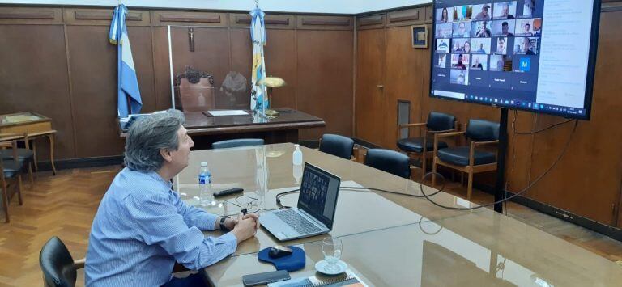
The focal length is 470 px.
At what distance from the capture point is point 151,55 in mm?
6043

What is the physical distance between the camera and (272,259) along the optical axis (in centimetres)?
168

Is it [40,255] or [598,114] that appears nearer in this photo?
[40,255]

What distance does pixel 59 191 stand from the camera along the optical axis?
16.1ft

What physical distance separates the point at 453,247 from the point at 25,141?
478 cm

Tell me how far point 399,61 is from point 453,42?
311 centimetres

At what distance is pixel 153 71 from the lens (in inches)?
240

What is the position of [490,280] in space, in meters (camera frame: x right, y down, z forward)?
(0.58, 0.45, 1.53)

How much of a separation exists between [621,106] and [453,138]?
6.14 ft

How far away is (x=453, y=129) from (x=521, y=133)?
0.89 metres

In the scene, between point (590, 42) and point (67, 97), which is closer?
point (590, 42)

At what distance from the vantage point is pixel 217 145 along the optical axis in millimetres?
3867

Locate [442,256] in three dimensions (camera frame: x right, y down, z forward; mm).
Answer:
(480, 413, 1715)

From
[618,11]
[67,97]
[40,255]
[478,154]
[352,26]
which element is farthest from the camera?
[352,26]

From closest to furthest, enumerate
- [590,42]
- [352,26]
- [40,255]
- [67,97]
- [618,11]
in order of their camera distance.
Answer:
[40,255]
[590,42]
[618,11]
[67,97]
[352,26]

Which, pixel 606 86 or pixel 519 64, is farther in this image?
pixel 606 86

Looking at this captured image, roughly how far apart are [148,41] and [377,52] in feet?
9.95

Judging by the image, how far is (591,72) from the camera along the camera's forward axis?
83.1 inches

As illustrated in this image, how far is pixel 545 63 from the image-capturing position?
230cm

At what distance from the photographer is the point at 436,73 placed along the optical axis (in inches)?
123

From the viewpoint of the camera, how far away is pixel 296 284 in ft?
4.89

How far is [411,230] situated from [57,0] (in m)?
5.29

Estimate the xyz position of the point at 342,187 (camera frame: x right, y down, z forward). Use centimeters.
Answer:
(17, 25, 262)
